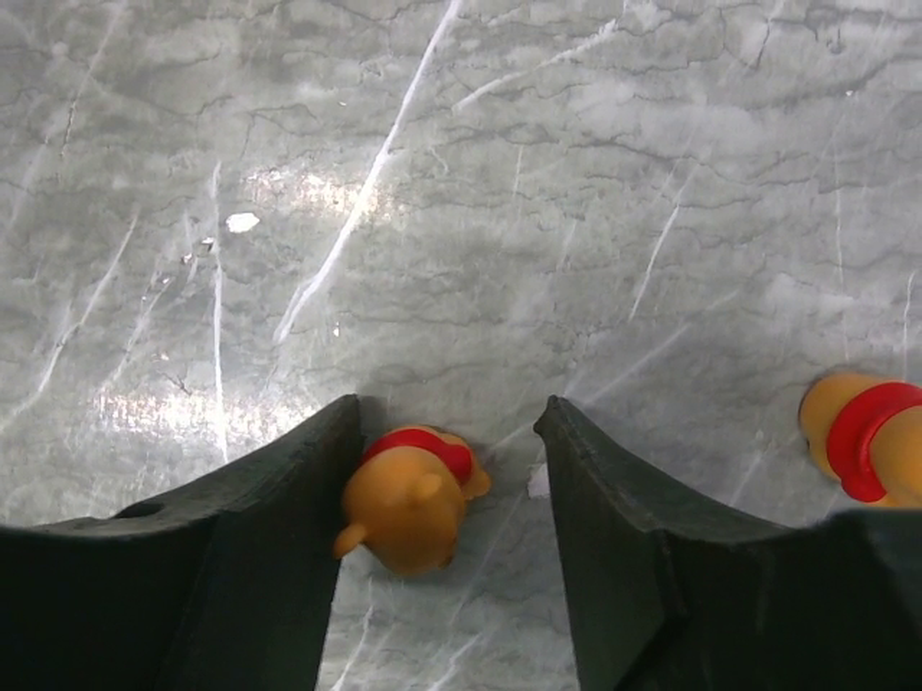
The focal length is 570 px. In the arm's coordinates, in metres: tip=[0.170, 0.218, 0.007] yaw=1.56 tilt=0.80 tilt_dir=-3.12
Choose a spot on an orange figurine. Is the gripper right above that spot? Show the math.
Orange figurine: pixel (414, 482)
Spot straight below the gripper: (452, 410)
Offset right in the image ≈ -0.005 m
Offset up in the image ≈ -0.007 m
Image right, in the arm's axes = (cos(yaw), sin(yaw)) = (cos(1.56), sin(1.56)) = (0.011, 1.000)
Image up, in the arm's axes = (-sin(yaw), cos(yaw)) = (-1.000, 0.011)
Move = offset right × image right + offset up × image up = -0.005 × (0.011, 1.000) + (-0.007) × (-1.000, 0.011) = (0.007, -0.005) m
Target = tip + move = (0.170, 0.218) + (0.007, -0.005) = (0.177, 0.213) m
Distance to move = √(0.007² + (-0.005)²) = 0.009 m
Lined up (within 0.02 m)? 0.009 < 0.02, so yes
